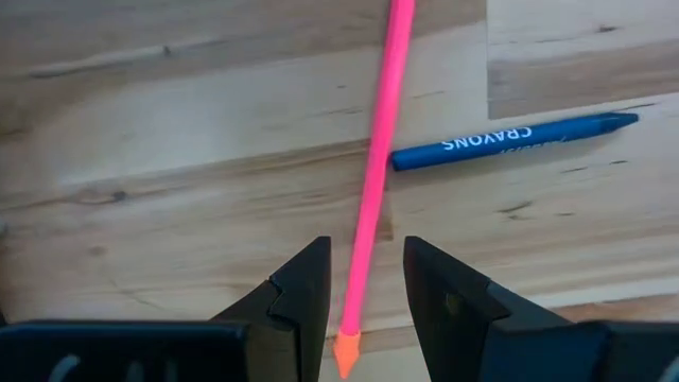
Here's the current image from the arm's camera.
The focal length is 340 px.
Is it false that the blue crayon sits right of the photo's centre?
no
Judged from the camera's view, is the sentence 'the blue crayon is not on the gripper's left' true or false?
true
